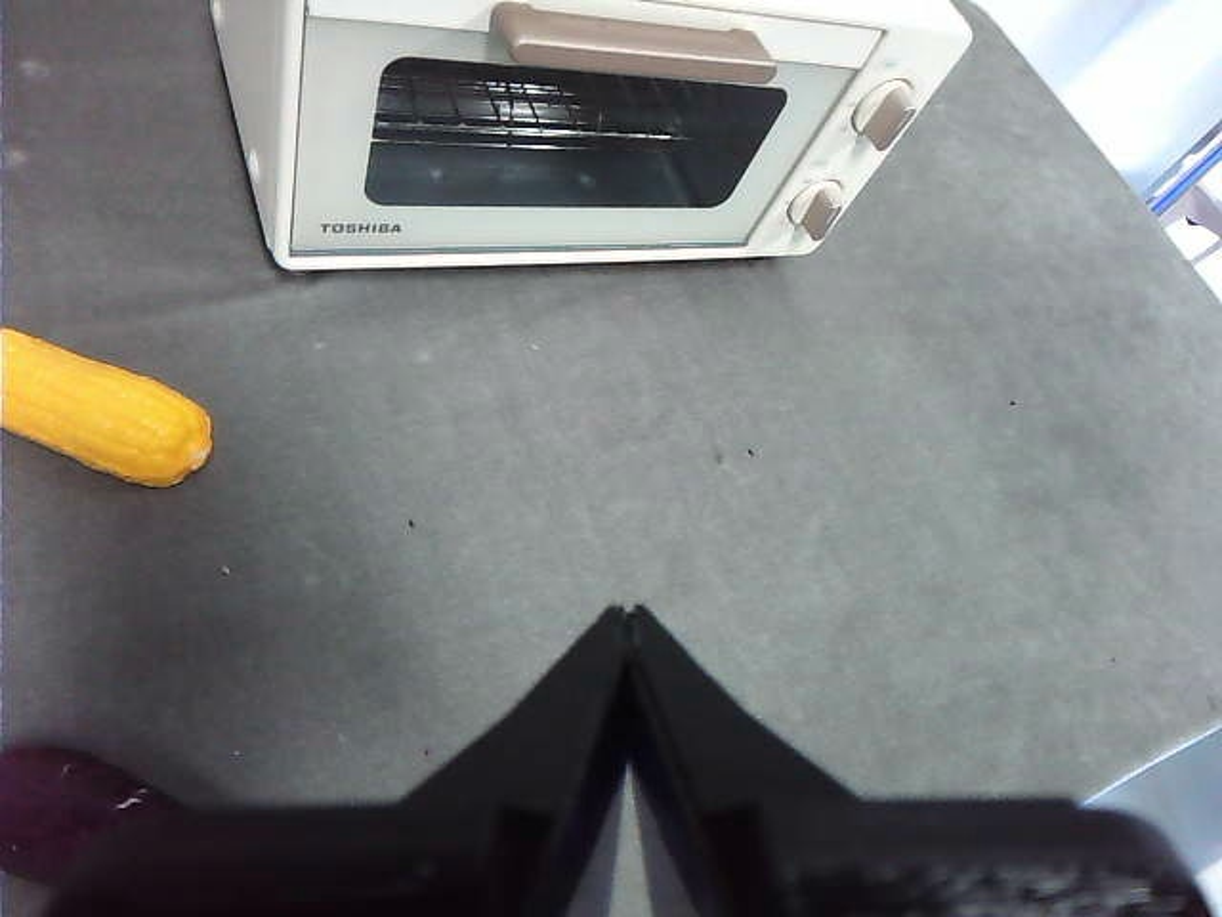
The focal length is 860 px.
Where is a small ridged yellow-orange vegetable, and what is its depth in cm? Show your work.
Position in the image: (125, 425)
Opposite edges: (80, 459), (113, 368)
Size in pixels = √((113 − 80)² + (459 − 368)²) = 97 px
True size ≈ 4.2 cm
Distance from the camera = focal length × true size ÷ size in pixels = 860 × 4.2 ÷ 97 = 37.2 cm
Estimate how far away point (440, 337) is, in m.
0.51
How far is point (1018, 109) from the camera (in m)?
0.92
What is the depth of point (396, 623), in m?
0.41
